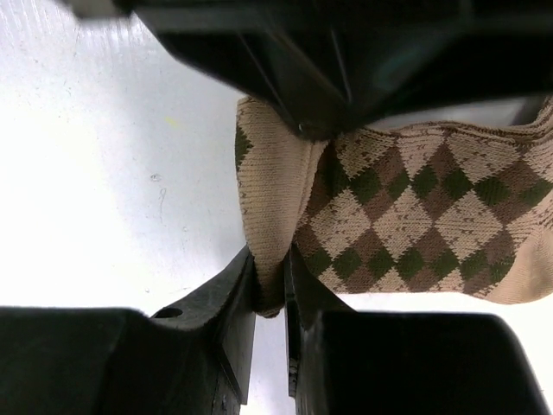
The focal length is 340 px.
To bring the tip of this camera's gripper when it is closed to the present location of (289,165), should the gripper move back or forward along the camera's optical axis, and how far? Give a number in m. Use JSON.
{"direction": "back", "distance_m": 0.028}

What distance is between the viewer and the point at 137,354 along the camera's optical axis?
0.04 meters

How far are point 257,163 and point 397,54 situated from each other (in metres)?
0.06

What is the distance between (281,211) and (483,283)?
107 mm

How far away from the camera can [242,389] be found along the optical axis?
0.09 m

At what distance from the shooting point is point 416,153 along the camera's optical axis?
13.5cm

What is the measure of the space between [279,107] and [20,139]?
0.10m

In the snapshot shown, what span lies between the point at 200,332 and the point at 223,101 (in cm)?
10.0

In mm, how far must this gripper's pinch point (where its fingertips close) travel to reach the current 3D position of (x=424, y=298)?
88

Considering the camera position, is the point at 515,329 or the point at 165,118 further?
the point at 515,329

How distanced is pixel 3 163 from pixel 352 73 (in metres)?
0.13

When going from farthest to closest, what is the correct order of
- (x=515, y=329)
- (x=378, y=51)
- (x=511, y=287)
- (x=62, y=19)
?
(x=515, y=329) > (x=511, y=287) > (x=62, y=19) > (x=378, y=51)

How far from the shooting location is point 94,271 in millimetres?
147

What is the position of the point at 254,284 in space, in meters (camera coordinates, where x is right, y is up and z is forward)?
(-0.010, -0.027, 0.115)

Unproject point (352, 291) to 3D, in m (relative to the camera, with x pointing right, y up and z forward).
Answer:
(0.032, -0.040, 0.157)

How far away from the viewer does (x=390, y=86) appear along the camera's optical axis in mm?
78

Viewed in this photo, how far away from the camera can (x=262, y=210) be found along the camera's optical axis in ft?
0.40

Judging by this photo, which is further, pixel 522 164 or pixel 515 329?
pixel 515 329

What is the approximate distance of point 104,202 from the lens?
5.40 inches

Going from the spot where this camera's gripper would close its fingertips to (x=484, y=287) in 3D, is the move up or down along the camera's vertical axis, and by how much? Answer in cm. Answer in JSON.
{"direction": "down", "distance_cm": 2.0}

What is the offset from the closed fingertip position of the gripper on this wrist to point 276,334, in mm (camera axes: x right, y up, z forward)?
(2, -46, 22)

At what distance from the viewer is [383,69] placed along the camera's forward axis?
0.07 meters

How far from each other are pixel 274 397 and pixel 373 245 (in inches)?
4.19

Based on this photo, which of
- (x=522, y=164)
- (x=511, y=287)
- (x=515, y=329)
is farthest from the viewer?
(x=515, y=329)

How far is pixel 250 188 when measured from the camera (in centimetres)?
12.0

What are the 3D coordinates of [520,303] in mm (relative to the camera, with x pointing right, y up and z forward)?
(119, -49, 168)

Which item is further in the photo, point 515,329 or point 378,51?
point 515,329
